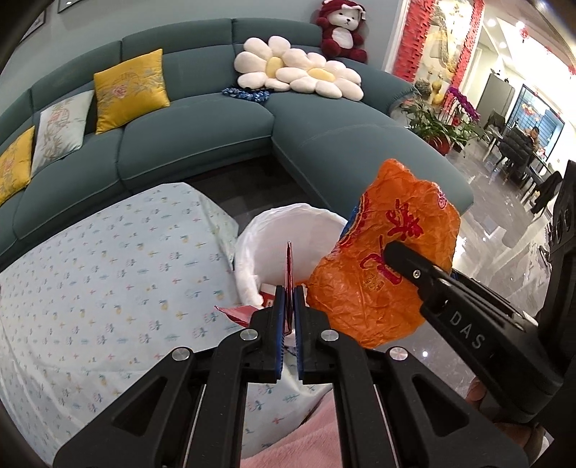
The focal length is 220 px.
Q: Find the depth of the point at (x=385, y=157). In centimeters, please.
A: Looking through the camera, the point at (x=385, y=157) is about 71 cm away.
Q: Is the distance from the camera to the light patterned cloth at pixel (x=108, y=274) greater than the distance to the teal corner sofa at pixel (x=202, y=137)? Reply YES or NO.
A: NO
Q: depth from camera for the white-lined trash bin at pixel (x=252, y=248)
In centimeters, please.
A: The range from the camera to the white-lined trash bin at pixel (x=252, y=248) is 36 cm.
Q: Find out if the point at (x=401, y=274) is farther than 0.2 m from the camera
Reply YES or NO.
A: NO
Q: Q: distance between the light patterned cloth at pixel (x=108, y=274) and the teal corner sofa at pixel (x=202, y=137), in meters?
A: Measured in 3D, the distance from the light patterned cloth at pixel (x=108, y=274) to the teal corner sofa at pixel (x=202, y=137) is 0.65 m.
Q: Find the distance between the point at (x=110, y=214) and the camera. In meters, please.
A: The range from the camera to the point at (x=110, y=214) is 0.40 m.
